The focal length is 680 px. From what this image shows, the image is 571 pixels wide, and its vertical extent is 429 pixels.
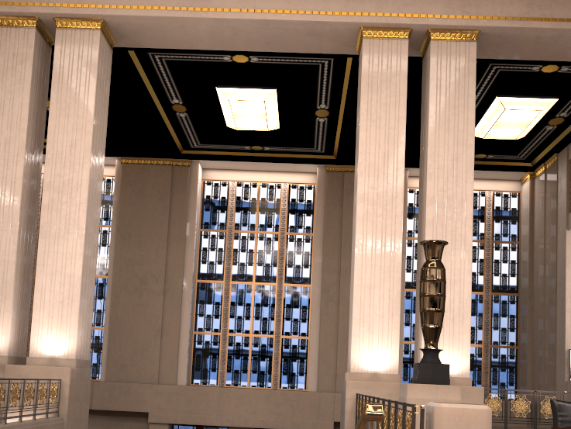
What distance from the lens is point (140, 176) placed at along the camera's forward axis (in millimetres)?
17551

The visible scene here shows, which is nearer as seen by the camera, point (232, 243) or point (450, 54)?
point (450, 54)

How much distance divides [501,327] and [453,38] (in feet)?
28.7

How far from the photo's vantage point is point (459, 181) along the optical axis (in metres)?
10.4

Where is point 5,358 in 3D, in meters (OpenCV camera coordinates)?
(-4.14, 2.12, 9.88)

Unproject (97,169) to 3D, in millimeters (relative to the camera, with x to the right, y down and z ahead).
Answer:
(-2964, -692, 10943)

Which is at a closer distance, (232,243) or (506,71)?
(506,71)

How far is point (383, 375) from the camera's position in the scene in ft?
31.8

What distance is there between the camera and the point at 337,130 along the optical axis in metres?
15.6

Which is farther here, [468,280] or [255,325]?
[255,325]

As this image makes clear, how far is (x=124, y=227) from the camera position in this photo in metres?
17.2

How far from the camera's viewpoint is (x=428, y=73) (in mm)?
10900

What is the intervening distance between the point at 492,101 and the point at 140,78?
22.1ft

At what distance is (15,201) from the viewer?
10.5 metres

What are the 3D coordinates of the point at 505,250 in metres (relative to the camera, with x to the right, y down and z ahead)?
(5.63, 0.92, 17.57)

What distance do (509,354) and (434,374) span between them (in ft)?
31.3

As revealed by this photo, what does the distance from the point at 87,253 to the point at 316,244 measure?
303 inches

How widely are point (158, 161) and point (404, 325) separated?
750 centimetres

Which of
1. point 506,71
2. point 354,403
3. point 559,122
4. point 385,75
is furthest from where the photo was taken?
point 559,122

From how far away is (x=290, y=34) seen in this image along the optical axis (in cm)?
1130

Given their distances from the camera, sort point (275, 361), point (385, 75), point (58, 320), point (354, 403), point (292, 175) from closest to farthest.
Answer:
point (354, 403)
point (58, 320)
point (385, 75)
point (275, 361)
point (292, 175)

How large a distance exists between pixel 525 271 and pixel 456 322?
787 centimetres

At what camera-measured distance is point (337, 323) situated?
54.4ft
